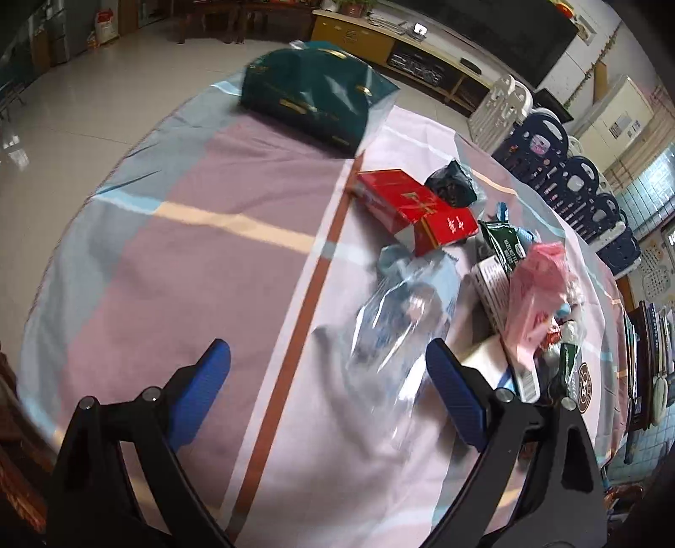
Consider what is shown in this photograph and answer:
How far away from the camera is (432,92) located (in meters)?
1.63

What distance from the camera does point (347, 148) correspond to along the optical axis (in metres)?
0.24

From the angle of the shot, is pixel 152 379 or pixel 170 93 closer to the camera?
pixel 152 379

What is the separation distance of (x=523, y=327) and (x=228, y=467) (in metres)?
0.21

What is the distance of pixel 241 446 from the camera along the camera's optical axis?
0.401ft

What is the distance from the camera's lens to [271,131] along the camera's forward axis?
0.24 m

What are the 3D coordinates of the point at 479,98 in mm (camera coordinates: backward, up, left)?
(-1493, 1407, -1243)

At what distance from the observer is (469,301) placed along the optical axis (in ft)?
0.68

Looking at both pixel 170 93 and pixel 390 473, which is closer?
pixel 390 473

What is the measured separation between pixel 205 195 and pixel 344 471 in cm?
22.4

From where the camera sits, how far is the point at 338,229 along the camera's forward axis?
0.673 feet

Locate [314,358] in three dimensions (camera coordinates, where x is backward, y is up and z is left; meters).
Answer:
(-0.158, -0.055, 0.007)

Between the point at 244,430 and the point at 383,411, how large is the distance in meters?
0.09

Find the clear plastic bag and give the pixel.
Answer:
(397,329)

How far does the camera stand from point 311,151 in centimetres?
23.7

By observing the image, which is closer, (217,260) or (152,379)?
(152,379)

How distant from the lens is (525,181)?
1.14m

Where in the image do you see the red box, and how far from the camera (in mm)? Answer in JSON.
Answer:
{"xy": [416, 211], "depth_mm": 173}

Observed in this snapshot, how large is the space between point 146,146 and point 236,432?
26.0 centimetres

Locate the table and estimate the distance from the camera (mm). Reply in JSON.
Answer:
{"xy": [169, 261], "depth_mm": 158}
